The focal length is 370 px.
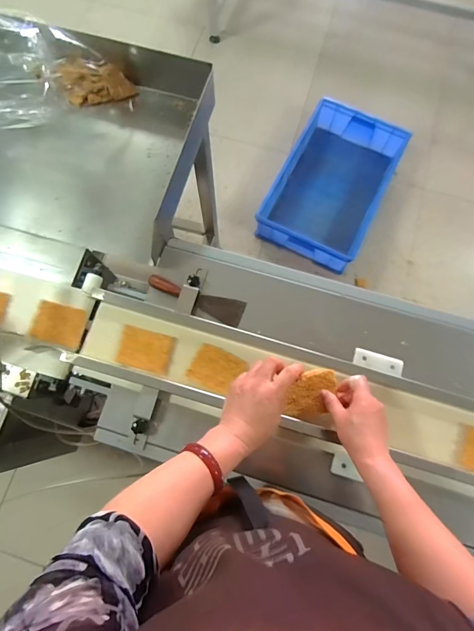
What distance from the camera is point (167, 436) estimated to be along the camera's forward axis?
2.028 feet

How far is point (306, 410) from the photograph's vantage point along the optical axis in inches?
23.67

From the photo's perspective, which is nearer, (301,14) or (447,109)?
(447,109)

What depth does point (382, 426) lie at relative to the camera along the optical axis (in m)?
0.52

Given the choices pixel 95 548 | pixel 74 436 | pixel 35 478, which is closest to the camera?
pixel 95 548

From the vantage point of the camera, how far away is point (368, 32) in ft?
5.54

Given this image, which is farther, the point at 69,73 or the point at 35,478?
the point at 35,478

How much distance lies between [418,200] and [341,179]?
31.2 centimetres

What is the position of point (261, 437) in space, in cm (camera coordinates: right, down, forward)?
(3.2, 16.3, 49.0)

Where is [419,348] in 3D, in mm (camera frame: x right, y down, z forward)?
(325, 59, 652)

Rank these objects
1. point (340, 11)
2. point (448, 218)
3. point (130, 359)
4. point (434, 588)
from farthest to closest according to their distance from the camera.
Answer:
1. point (340, 11)
2. point (448, 218)
3. point (130, 359)
4. point (434, 588)

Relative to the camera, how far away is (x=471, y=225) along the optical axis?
1491mm

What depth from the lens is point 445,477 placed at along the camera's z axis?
0.58 m

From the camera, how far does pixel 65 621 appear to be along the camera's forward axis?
23.4 centimetres

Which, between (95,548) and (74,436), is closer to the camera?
(95,548)

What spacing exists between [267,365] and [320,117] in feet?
4.52

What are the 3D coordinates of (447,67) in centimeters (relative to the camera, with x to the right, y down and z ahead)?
(92.7, -109.4, 161.5)

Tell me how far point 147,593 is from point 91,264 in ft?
1.81

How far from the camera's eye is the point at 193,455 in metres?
0.44

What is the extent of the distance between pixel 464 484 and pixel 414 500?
7.98 inches

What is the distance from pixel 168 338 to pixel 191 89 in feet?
1.72

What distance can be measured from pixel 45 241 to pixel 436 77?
1829mm

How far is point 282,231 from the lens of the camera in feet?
4.51
